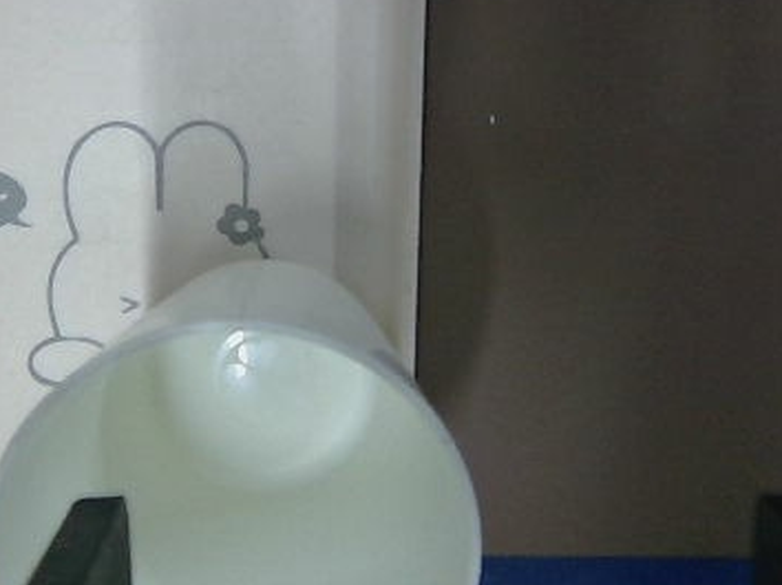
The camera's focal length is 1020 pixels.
Which half of the picture (right or left) would you mask so that the part of the tray at 45,34 stays visible? Answer: Right
Suppose the tray at 45,34 and a cup placed at the exact middle of the image trade positions. Which way does the cup travel, right or left? Answer: Left
